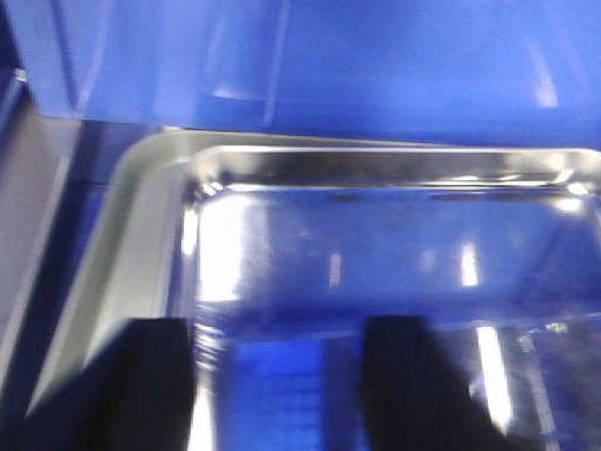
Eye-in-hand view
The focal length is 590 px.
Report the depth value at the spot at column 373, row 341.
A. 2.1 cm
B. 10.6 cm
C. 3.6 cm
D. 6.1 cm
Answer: B.
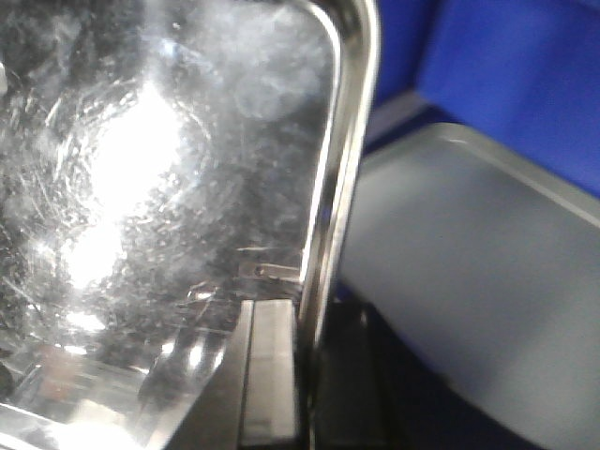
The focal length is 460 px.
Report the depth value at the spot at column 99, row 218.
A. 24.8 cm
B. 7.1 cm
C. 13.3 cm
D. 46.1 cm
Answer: C.
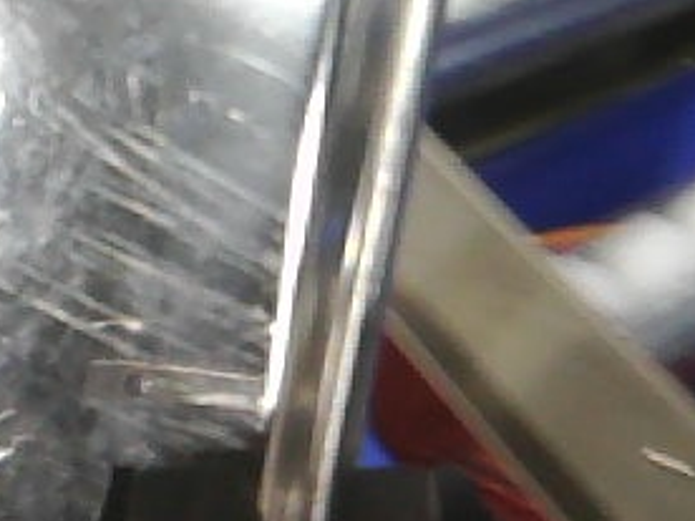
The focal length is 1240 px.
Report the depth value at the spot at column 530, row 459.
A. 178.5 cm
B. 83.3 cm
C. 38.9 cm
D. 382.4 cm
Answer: C.
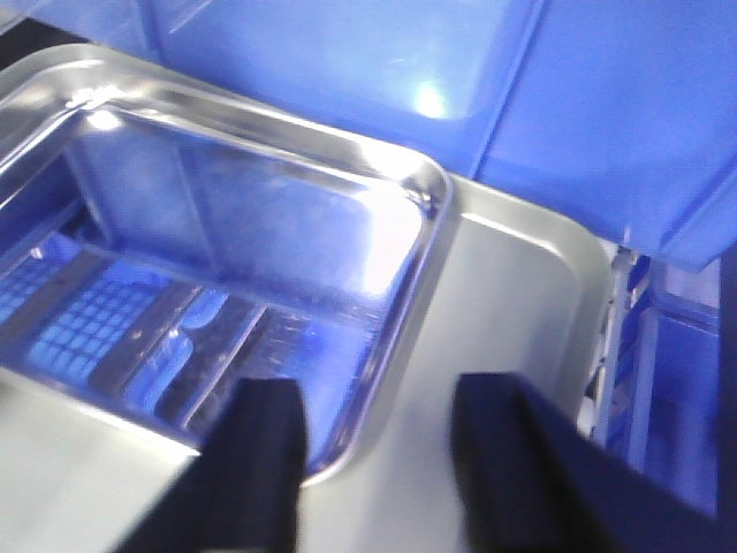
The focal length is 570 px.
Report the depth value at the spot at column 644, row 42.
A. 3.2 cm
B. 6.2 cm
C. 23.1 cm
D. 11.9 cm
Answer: C.
